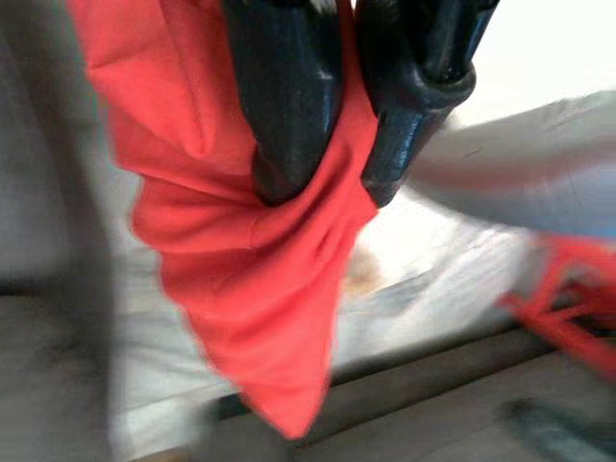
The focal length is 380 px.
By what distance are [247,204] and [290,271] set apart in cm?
2.1

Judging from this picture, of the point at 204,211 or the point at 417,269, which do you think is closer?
the point at 204,211

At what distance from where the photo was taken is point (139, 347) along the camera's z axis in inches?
32.53

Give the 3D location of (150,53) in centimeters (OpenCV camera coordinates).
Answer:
(-3.6, -3.9, 8.4)

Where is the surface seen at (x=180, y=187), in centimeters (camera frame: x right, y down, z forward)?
(-3.7, -1.2, 10.8)

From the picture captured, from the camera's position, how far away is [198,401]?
0.951 metres

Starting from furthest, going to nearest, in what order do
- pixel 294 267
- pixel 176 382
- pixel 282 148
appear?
pixel 176 382 > pixel 294 267 > pixel 282 148

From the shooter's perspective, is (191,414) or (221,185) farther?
(191,414)

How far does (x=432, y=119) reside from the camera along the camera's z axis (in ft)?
0.202

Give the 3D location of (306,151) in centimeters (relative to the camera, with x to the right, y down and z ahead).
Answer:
(-0.1, -1.3, 6.3)

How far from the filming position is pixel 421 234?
959mm

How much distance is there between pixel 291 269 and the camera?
0.085 metres

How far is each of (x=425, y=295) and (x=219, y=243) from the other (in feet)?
3.456

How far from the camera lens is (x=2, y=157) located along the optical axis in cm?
24.9

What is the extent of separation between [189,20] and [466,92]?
5.5 centimetres

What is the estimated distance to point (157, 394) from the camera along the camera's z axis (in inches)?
35.10

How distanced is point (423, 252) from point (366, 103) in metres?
0.975

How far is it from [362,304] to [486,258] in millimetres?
404

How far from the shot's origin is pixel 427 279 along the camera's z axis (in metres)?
1.048

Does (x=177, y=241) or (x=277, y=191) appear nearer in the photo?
(x=277, y=191)

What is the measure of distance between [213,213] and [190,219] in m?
0.012

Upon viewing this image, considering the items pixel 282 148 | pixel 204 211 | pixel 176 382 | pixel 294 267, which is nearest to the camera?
pixel 282 148

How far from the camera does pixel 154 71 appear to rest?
0.086 metres
